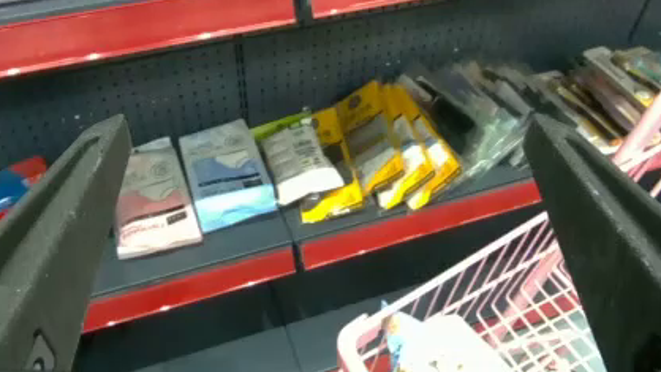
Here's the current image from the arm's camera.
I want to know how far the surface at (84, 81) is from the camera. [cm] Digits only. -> 77.1
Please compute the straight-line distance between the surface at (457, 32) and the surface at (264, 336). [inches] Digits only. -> 27.5
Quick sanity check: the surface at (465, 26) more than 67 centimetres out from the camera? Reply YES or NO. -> YES.
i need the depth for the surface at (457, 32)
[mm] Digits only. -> 947
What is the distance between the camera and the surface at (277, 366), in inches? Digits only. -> 40.5
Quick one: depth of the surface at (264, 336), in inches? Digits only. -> 41.8
